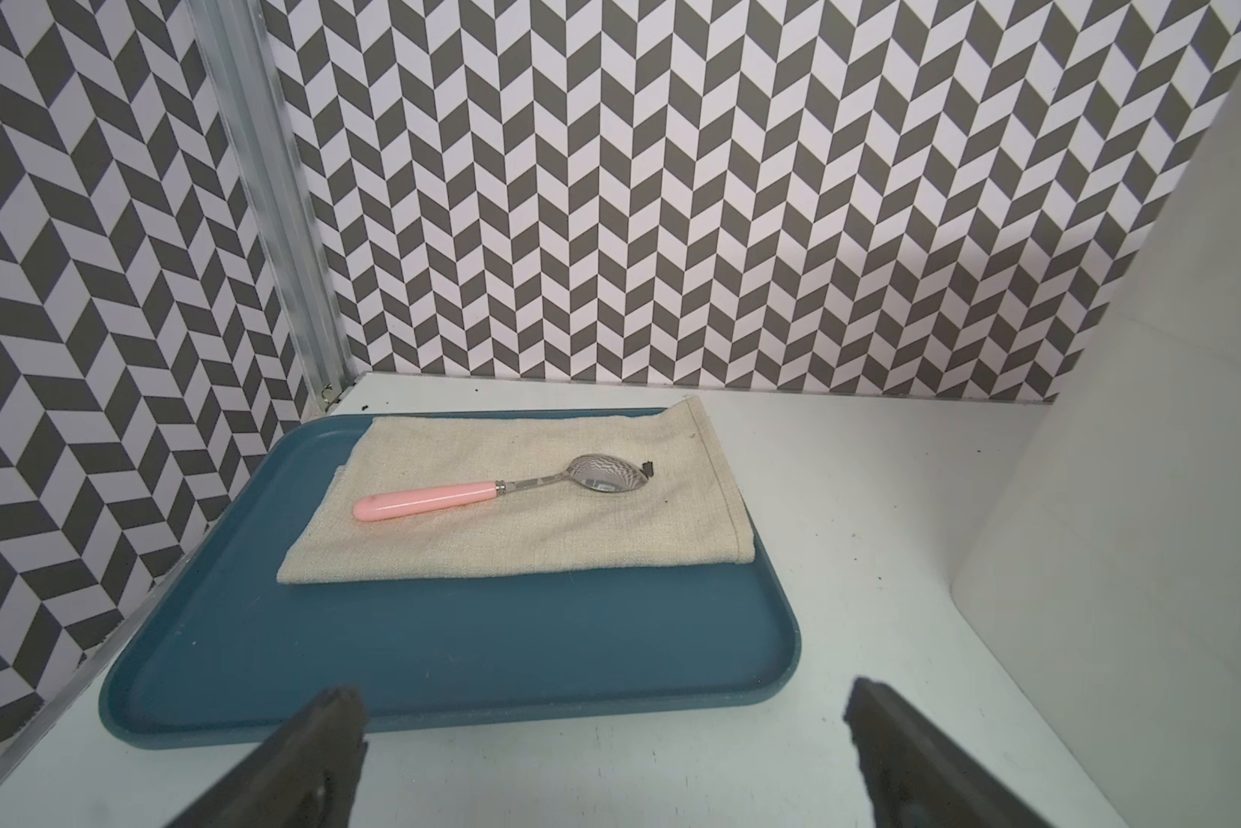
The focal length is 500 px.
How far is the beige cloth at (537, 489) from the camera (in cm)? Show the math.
Actual size: about 26.4 cm
Opposite edges: (323, 501), (733, 479)
Apparent size = sqrt((733 - 323)^2 + (501 - 479)^2) = 411 px
Distance from the camera = focal length * actual size / apparent size = 500 * 26.4 / 411 = 32.1 cm
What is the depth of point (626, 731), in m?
0.218
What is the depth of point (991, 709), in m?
0.229
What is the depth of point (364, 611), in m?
0.262
